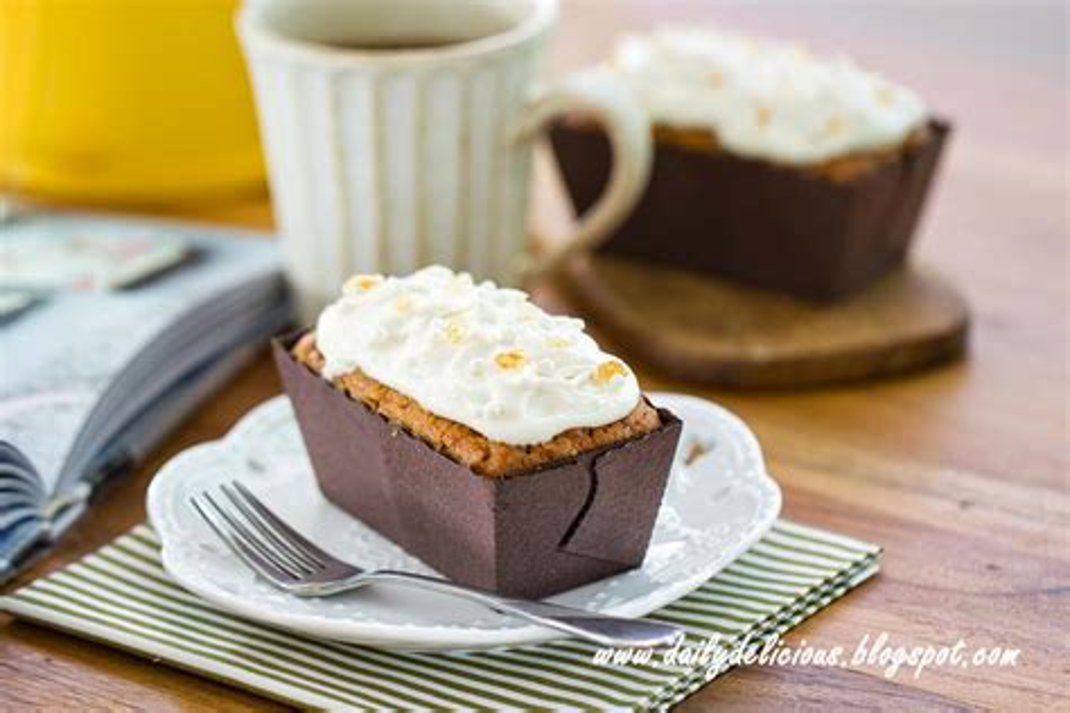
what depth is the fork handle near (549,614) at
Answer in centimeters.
About 68.2 centimeters
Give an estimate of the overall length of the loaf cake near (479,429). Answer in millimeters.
About 107 millimeters
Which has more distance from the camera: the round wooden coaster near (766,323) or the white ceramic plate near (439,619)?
The round wooden coaster
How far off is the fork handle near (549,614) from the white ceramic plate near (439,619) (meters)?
About 0.036 meters
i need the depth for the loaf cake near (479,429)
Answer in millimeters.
About 690 millimeters
